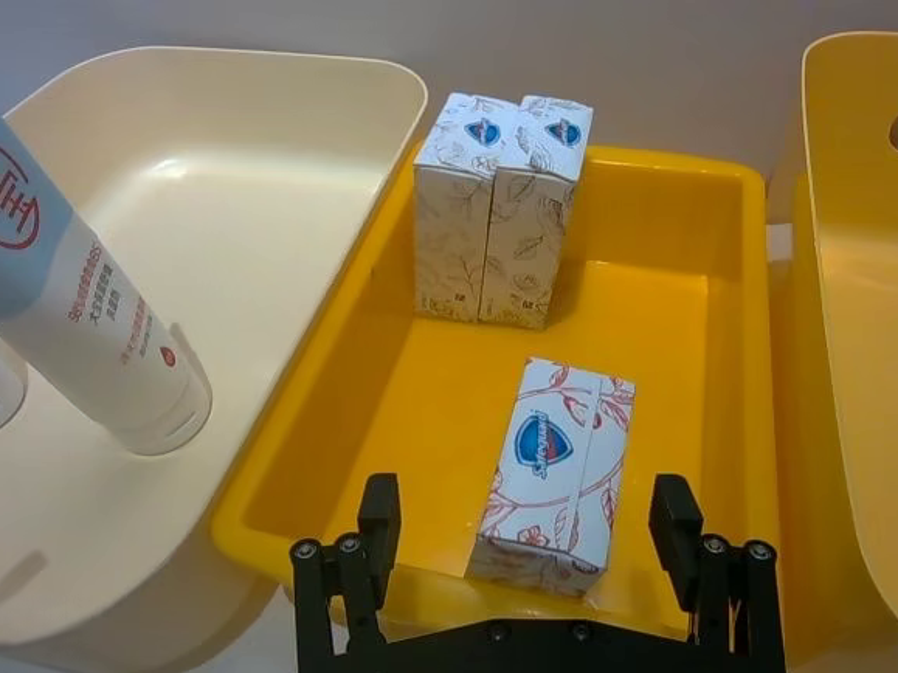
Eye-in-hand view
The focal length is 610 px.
length (the lone carton) (centimetres) = 6.5
grip width for the lone carton (centimetres) = 3.4
